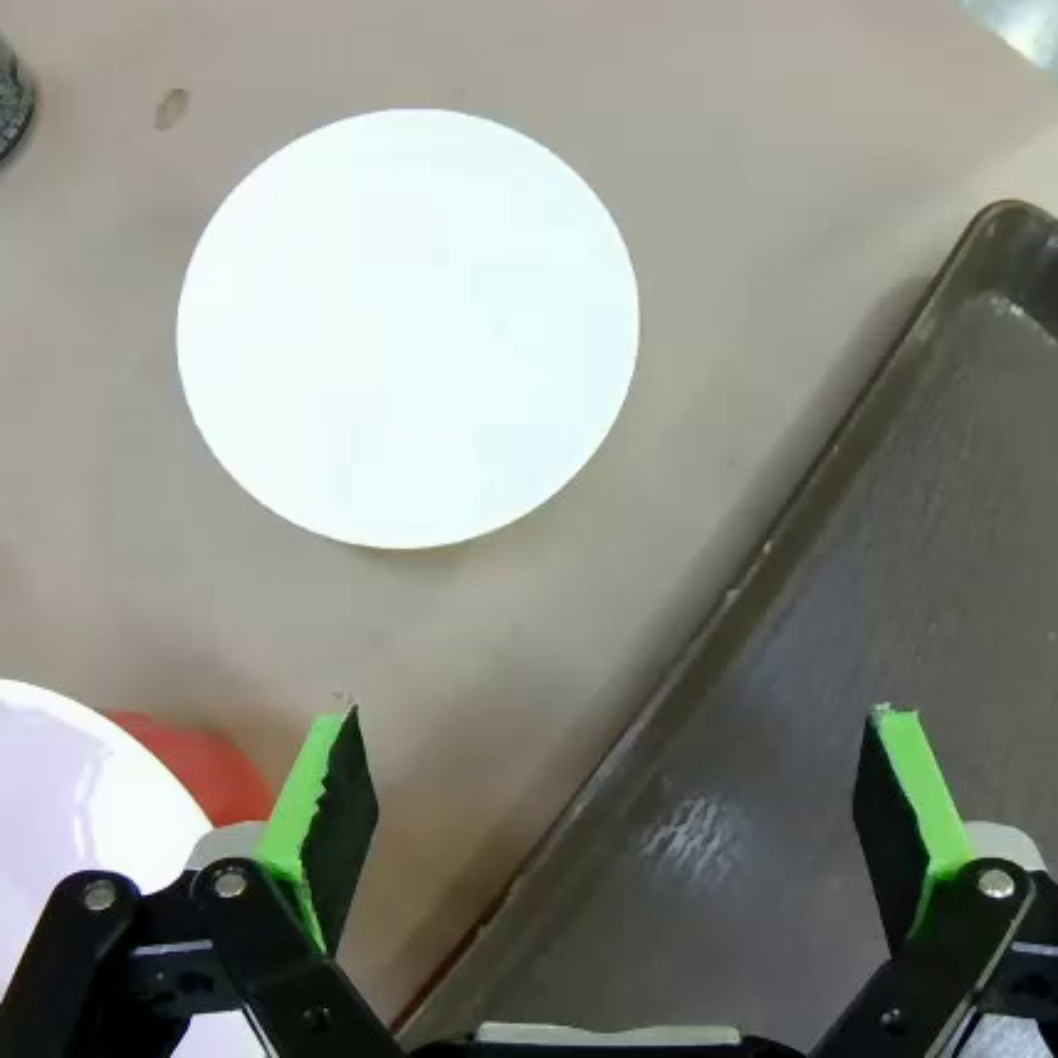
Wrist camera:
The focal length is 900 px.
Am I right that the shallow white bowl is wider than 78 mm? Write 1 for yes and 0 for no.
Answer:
1
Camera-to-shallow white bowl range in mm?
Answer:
216 mm
